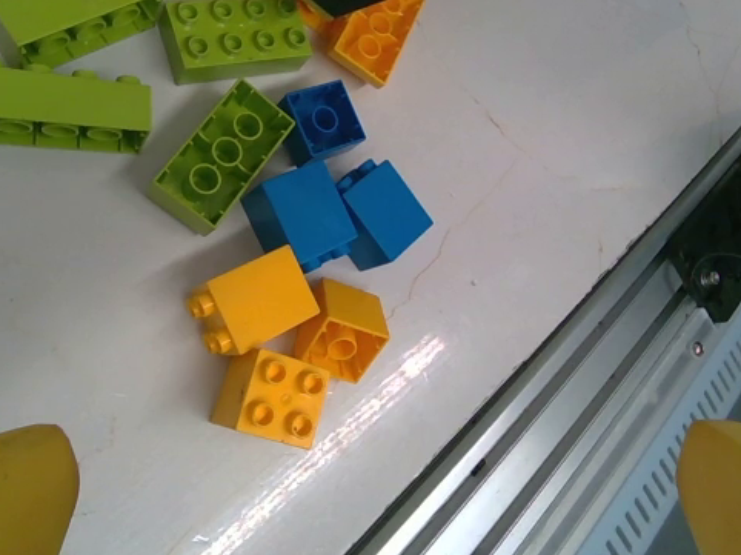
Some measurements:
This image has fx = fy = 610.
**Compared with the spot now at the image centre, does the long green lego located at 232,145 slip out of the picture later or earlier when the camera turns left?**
later

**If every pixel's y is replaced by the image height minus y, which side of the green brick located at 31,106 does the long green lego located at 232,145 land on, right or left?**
right

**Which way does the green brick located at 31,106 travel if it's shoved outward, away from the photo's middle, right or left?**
left

